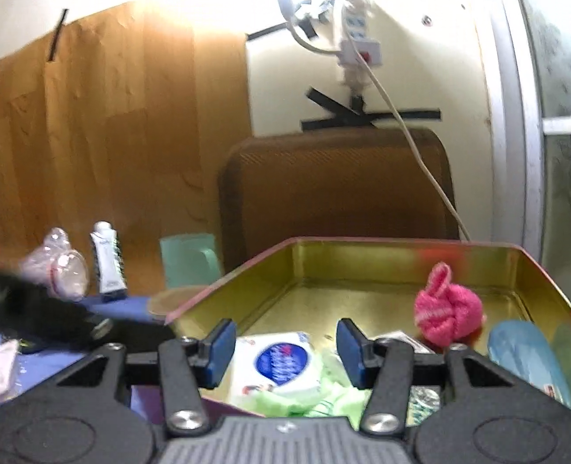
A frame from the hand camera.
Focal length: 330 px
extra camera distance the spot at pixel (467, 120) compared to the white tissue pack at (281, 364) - 21.4 cm
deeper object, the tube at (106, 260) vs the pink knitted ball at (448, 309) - The tube
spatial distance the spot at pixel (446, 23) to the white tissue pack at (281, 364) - 57.2 cm
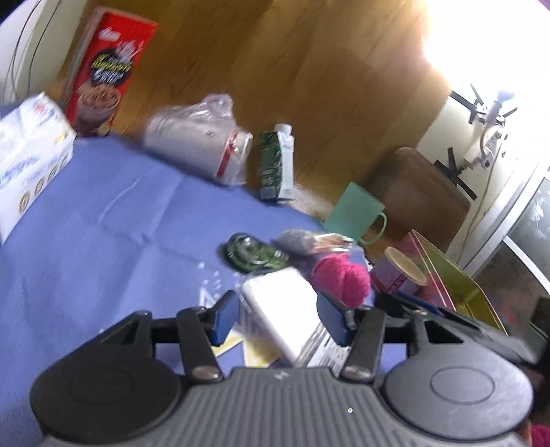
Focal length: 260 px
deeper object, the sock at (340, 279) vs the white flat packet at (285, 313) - The sock
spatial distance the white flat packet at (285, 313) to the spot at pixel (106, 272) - 14.2 cm
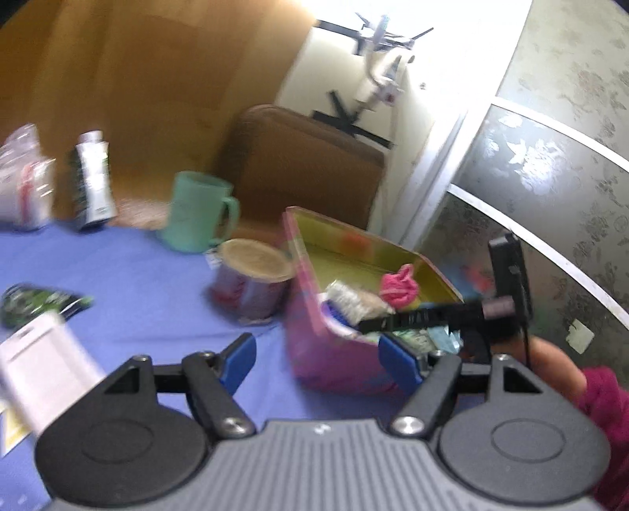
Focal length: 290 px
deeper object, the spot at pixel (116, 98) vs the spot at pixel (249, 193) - The spot at pixel (249, 193)
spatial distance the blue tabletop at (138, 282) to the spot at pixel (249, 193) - 25.7 cm
